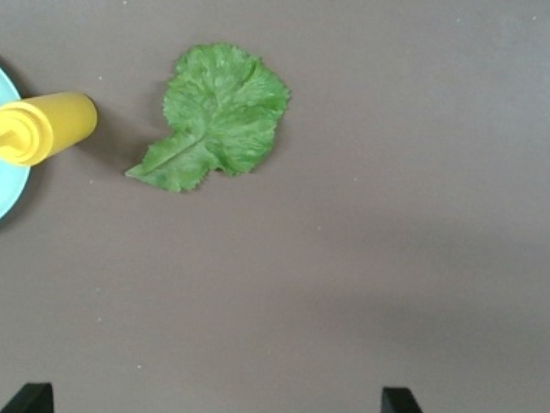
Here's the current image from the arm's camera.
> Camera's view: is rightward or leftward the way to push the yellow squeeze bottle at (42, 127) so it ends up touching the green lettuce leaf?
Rightward.
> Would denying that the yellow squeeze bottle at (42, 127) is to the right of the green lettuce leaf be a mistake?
No.
